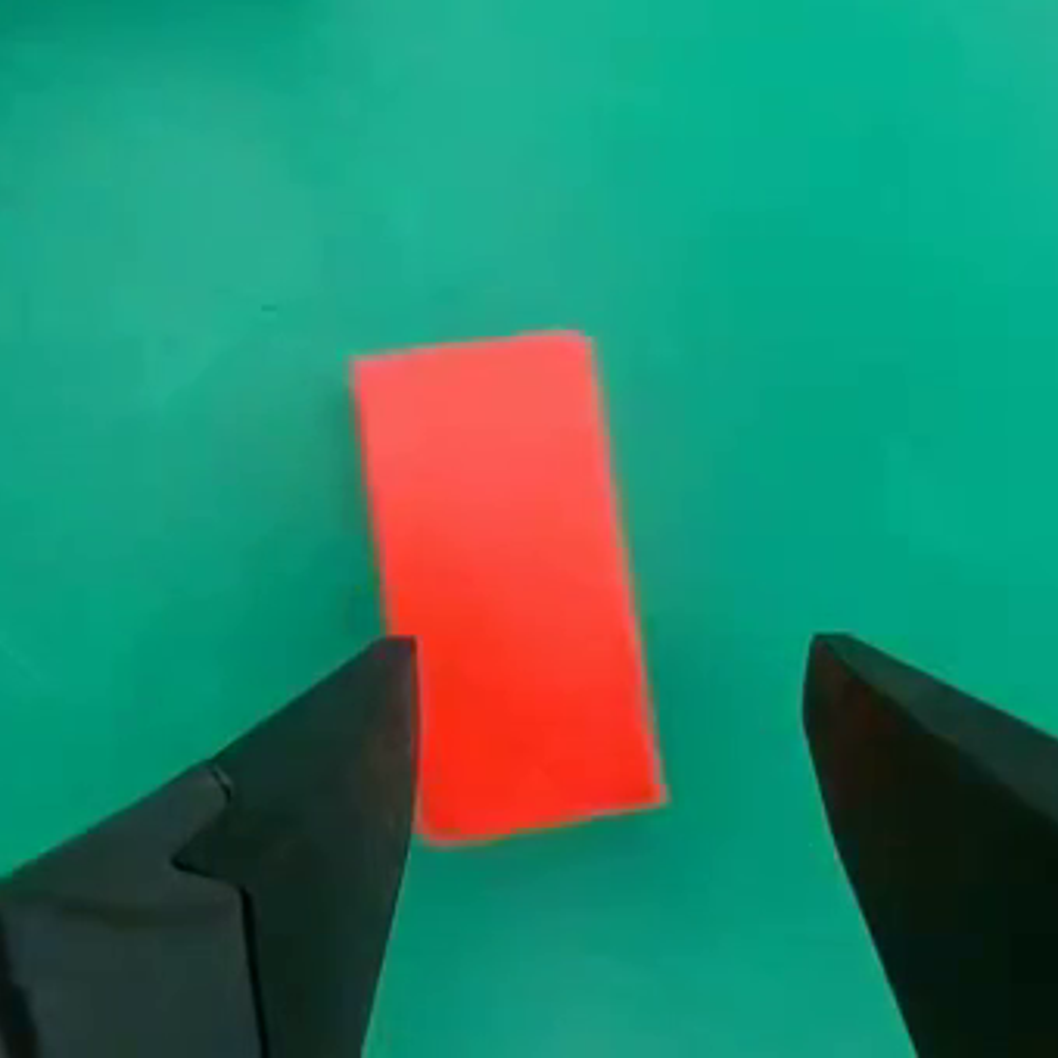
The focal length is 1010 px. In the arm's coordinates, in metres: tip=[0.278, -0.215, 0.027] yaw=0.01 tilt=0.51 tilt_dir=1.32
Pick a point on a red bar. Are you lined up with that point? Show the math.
Red bar: at (505, 583)
Going straight down, the gripper lands at: (599, 675)
Offset right in the image: about -0.011 m
Offset up in the image: about 0.011 m
Image right, in the arm's axes = (cos(yaw), sin(yaw)) = (cos(0.01), sin(0.01)) = (1.000, 0.010)
Image up, in the arm's axes = (-sin(yaw), cos(yaw)) = (-0.010, 1.000)
Move = offset right * image right + offset up * image up = -0.011 * (1.000, 0.010) + 0.011 * (-0.010, 1.000) = (-0.011, 0.011) m
Goal = tip + move = (0.278, -0.215) + (-0.011, 0.011) = (0.267, -0.204) m
Length of the move = sqrt((-0.011)^2 + 0.011^2) = 0.016 m
Lined up (within 0.02 m)? 0.016 < 0.02, so yes
